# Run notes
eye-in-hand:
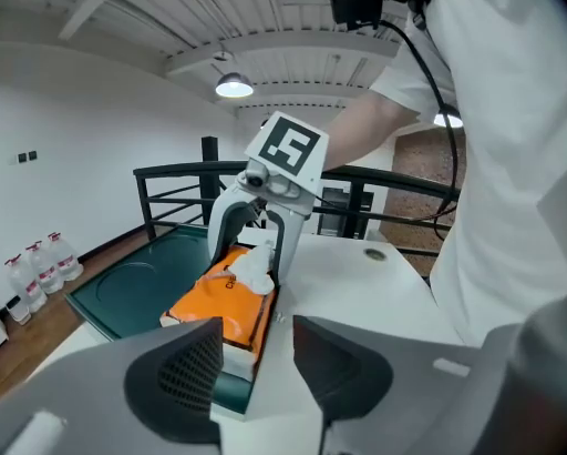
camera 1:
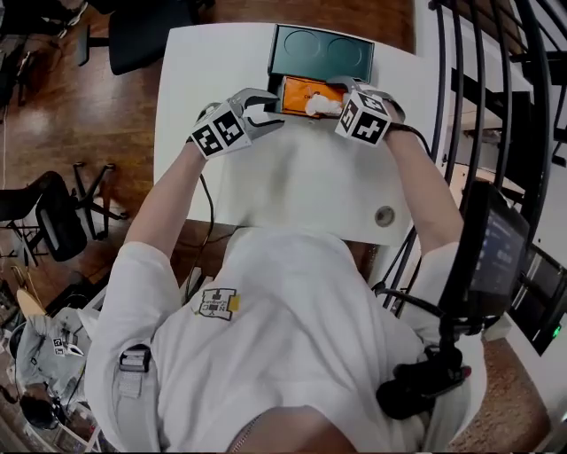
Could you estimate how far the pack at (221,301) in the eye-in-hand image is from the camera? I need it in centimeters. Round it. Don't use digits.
Fourteen centimetres.
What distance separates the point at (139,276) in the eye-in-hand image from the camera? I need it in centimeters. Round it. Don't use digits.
Seventeen centimetres.
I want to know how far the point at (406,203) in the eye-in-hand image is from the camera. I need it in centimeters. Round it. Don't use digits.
Four hundred fourteen centimetres.
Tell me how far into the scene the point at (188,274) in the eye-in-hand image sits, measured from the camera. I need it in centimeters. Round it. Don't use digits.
Nineteen centimetres.
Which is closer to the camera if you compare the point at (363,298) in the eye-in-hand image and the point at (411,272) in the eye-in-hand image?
The point at (363,298) in the eye-in-hand image.
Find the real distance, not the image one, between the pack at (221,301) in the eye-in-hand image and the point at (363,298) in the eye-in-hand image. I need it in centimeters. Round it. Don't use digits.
Twenty-five centimetres.
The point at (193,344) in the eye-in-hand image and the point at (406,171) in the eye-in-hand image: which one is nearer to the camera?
The point at (193,344) in the eye-in-hand image.
